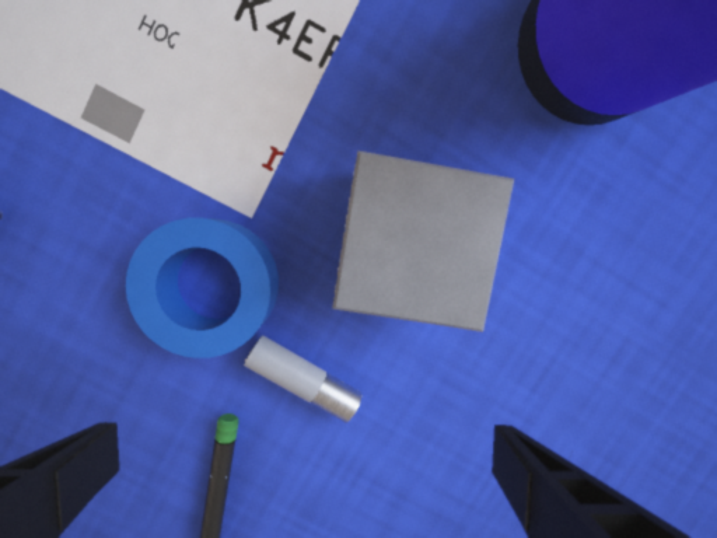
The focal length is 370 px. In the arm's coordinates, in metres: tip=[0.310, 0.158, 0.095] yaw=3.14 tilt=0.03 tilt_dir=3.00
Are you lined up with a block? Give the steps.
Block: pixel (422, 241)
Going straight down, the gripper lands at: (325, 339)
Offset right in the picture ≈ 0.032 m
Offset up in the picture ≈ 0.045 m
Picture right, in the arm's axes = (cos(yaw), sin(yaw)) = (cos(3.14), sin(3.14)) = (-1.000, 0.002)
Picture up, in the arm's axes = (-sin(yaw), cos(yaw)) = (-0.002, -1.000)
Move = offset right × picture right + offset up × picture up = 0.032 × (-1.000, 0.002) + 0.045 × (-0.002, -1.000) = (-0.032, -0.045) m
New position = tip + move = (0.310, 0.158) + (-0.032, -0.045) = (0.278, 0.113) m
Distance to move = √((-0.032)² + (-0.045)²) = 0.055 m
Lined up (within 0.02 m)? 0.055 ≥ 0.02, so no
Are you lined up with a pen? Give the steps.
Pen: pixel (219, 475)
Going straight down, the gripper lands at: (325, 339)
Offset right in the picture ≈ -0.046 m
Offset up in the picture ≈ -0.057 m
Picture right, in the arm's axes = (cos(yaw), sin(yaw)) = (cos(3.14), sin(3.14)) = (-1.000, 0.002)
Picture up, in the arm's axes = (-sin(yaw), cos(yaw)) = (-0.002, -1.000)
Move = offset right × picture right + offset up × picture up = -0.046 × (-1.000, 0.002) + (-0.057) × (-0.002, -1.000) = (0.046, 0.057) m
New position = tip + move = (0.310, 0.158) + (0.046, 0.057) = (0.356, 0.215) m
Distance to move = √(0.046² + 0.057²) = 0.073 m
Lined up (within 0.02 m)? 0.073 ≥ 0.02, so no
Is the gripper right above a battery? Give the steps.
Battery: pixel (304, 378)
Going straight down, the gripper lands at: (325, 339)
Offset right in the picture ≈ -0.008 m
Offset up in the picture ≈ -0.012 m
Picture right, in the arm's axes = (cos(yaw), sin(yaw)) = (cos(3.14), sin(3.14)) = (-1.000, 0.002)
Picture up, in the arm's axes = (-sin(yaw), cos(yaw)) = (-0.002, -1.000)
Move = offset right × picture right + offset up × picture up = -0.008 × (-1.000, 0.002) + (-0.012) × (-0.002, -1.000) = (0.008, 0.012) m
New position = tip + move = (0.310, 0.158) + (0.008, 0.012) = (0.318, 0.170) m
Distance to move = √(0.008² + 0.012²) = 0.014 m
Lined up (within 0.02 m)? 0.014 < 0.02, so yes
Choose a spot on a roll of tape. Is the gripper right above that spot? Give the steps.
Roll of tape: pixel (165, 297)
Going straight down, the gripper lands at: (325, 339)
Offset right in the picture ≈ -0.063 m
Offset up in the picture ≈ 0.021 m
Picture right, in the arm's axes = (cos(yaw), sin(yaw)) = (cos(3.14), sin(3.14)) = (-1.000, 0.002)
Picture up, in the arm's axes = (-sin(yaw), cos(yaw)) = (-0.002, -1.000)
Move = offset right × picture right + offset up × picture up = -0.063 × (-1.000, 0.002) + 0.021 × (-0.002, -1.000) = (0.063, -0.021) m
New position = tip + move = (0.310, 0.158) + (0.063, -0.021) = (0.373, 0.137) m
Distance to move = √(0.063² + (-0.021)²) = 0.066 m
Lined up (within 0.02 m)? 0.066 ≥ 0.02, so no
